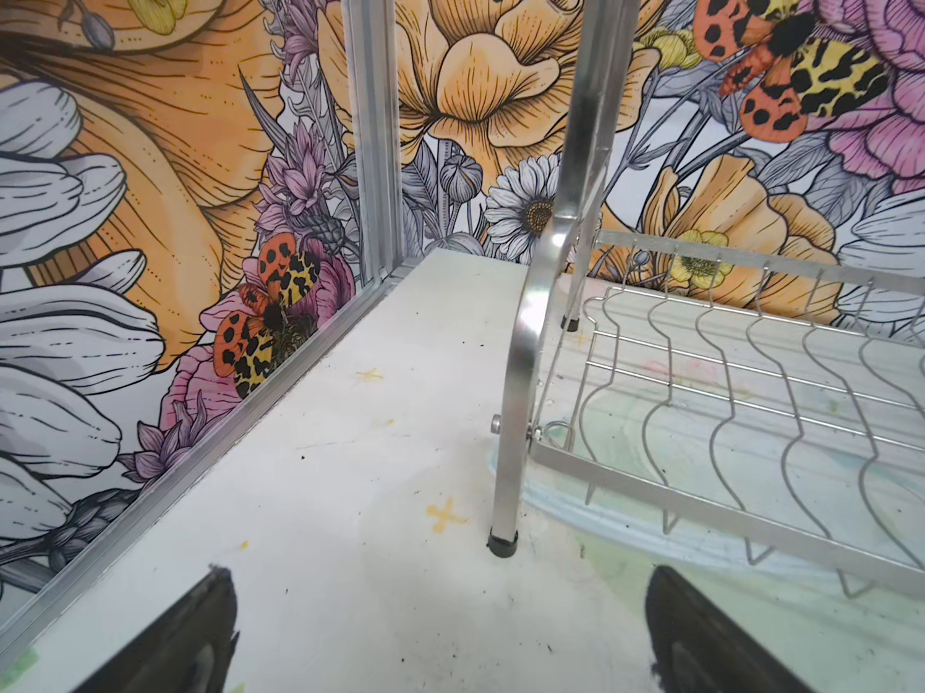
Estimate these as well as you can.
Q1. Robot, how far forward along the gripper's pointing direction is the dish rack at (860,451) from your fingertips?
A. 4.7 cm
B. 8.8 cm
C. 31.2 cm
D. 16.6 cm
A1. D

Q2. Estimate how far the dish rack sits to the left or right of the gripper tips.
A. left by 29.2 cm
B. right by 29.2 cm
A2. B

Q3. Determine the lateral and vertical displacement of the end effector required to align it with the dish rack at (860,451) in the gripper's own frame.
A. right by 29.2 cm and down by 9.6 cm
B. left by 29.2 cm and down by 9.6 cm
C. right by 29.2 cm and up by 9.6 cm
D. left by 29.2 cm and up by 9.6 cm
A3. A

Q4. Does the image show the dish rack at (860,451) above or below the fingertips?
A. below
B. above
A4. B

